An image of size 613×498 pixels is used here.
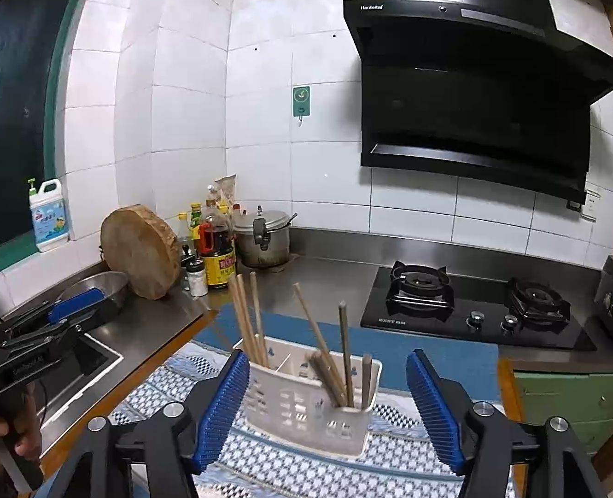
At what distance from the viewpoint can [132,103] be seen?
2.631 feet

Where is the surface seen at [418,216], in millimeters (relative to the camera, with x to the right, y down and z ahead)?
(423, -131, 1015)

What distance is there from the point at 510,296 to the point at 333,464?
816mm

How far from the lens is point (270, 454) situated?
13.02 inches

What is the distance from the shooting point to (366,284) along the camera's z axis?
92.7cm

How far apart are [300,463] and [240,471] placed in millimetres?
89

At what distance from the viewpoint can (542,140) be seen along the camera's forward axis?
0.678 meters

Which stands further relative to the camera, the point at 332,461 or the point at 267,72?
the point at 267,72

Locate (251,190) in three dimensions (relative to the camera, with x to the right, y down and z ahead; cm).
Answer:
(-24.6, -26.1, 123.4)

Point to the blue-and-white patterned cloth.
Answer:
[327, 484]

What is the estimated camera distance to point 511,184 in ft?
2.603

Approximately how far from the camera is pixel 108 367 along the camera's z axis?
507mm

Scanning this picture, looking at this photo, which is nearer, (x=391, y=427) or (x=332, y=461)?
(x=332, y=461)

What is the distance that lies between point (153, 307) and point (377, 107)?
0.987 m

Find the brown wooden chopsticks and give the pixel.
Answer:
[248, 326]

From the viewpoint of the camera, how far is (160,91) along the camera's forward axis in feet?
2.611

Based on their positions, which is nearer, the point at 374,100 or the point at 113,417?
the point at 113,417

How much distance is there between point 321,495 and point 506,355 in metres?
0.544

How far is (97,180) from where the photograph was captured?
0.851 m
